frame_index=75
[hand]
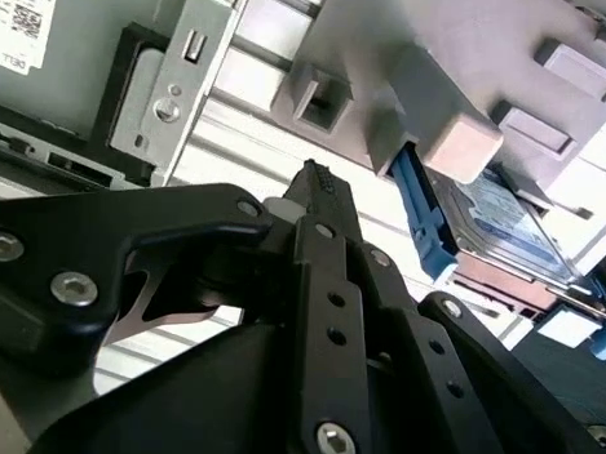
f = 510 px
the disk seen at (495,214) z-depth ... 30.4 cm
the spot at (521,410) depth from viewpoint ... 10.0 cm
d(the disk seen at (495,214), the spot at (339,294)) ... 23.2 cm
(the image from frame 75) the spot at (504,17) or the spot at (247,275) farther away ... The spot at (504,17)
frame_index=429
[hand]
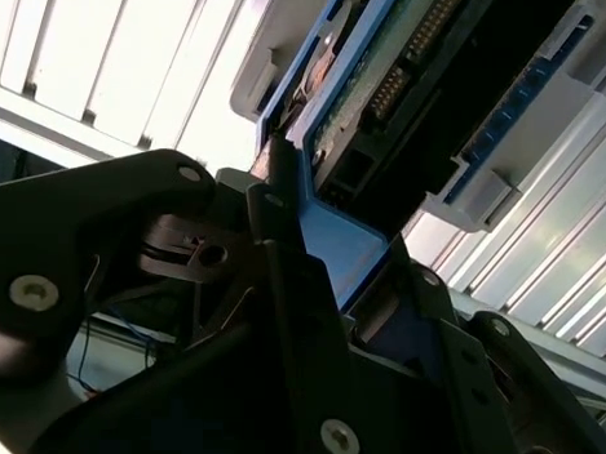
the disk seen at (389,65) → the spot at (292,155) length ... 4.3 cm
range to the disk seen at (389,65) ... 13.1 cm
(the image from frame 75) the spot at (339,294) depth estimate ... 10.0 cm
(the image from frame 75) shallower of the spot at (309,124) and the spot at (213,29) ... The spot at (213,29)
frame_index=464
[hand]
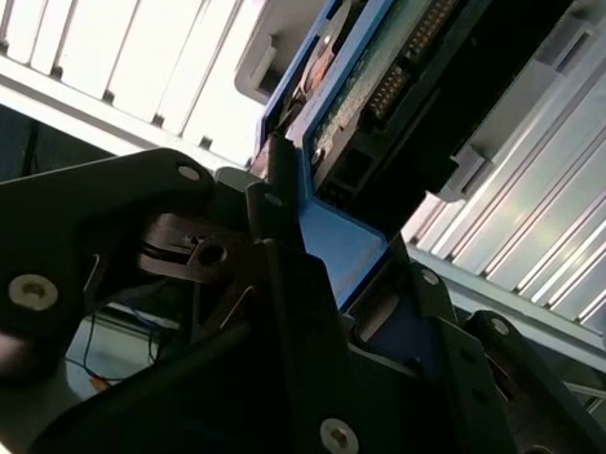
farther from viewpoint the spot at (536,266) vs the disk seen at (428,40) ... The spot at (536,266)
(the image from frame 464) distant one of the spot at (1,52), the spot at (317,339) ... The spot at (1,52)
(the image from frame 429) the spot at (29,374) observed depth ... 6.8 cm
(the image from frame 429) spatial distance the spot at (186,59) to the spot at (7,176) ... 110.5 cm
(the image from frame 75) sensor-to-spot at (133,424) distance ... 6.4 cm
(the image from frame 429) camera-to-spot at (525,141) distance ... 35.0 cm
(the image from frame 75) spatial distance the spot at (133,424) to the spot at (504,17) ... 34.2 cm
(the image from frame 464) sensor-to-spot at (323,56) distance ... 20.4 cm
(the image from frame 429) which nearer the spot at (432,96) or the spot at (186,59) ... The spot at (432,96)
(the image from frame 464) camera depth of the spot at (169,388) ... 6.9 cm
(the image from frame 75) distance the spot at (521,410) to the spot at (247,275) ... 6.2 cm
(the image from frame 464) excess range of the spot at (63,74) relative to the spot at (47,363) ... 30.0 cm
